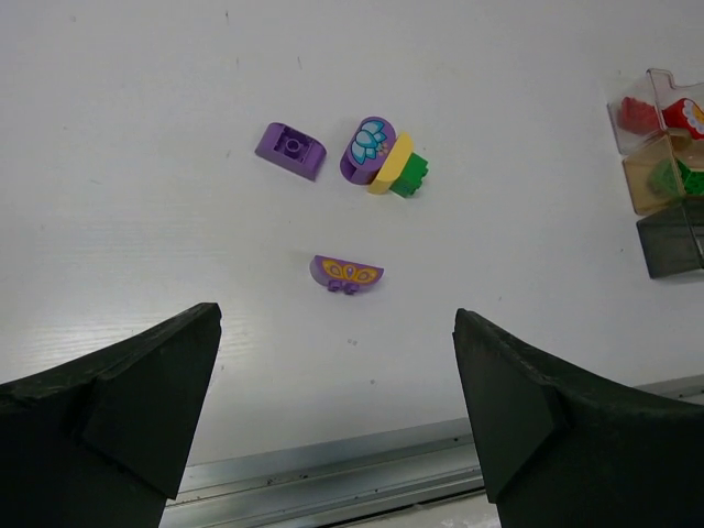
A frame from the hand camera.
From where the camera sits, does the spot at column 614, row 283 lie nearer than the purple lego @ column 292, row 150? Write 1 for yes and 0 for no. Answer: 0
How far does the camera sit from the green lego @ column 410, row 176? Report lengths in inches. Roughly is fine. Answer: approx. 17 in
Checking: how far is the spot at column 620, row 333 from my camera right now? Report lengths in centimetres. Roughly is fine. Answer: approx. 47 cm
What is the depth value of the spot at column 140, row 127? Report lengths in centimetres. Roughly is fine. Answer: approx. 39 cm
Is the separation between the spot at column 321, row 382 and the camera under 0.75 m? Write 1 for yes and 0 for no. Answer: 1
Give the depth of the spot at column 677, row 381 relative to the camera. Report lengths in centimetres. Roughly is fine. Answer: approx. 48 cm
